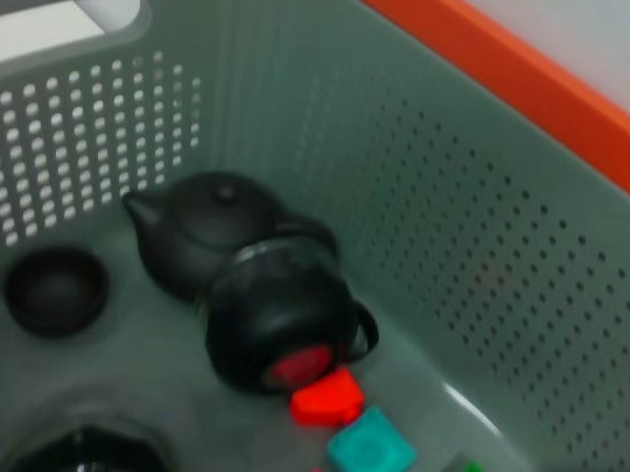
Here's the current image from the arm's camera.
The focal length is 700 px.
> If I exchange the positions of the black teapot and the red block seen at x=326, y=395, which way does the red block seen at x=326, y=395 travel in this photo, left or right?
left
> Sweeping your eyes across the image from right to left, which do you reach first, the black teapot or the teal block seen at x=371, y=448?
the teal block
